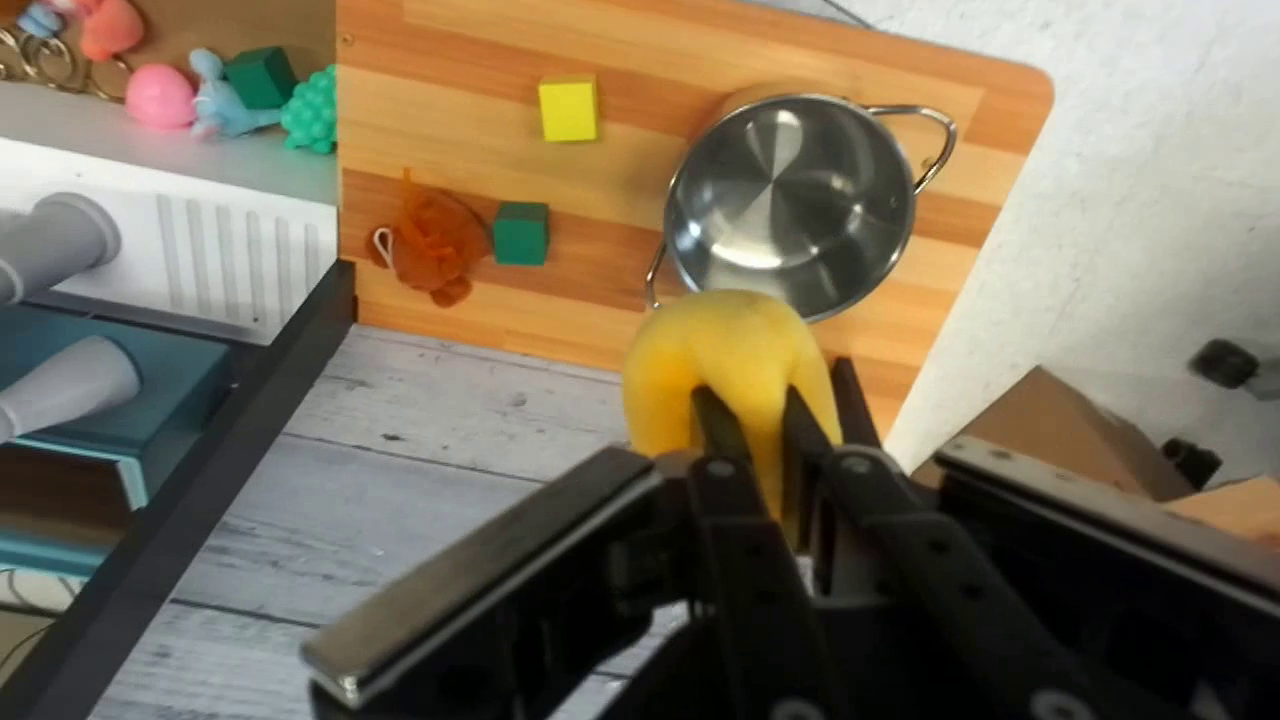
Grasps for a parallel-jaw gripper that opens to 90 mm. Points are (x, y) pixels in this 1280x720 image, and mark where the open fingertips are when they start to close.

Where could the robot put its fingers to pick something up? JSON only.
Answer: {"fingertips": [[529, 104], [618, 97]]}

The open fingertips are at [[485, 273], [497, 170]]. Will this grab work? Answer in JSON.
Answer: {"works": true}

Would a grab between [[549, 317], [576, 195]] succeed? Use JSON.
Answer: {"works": false, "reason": "slips"}

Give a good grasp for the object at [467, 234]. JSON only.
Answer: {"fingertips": [[461, 298], [481, 175]]}

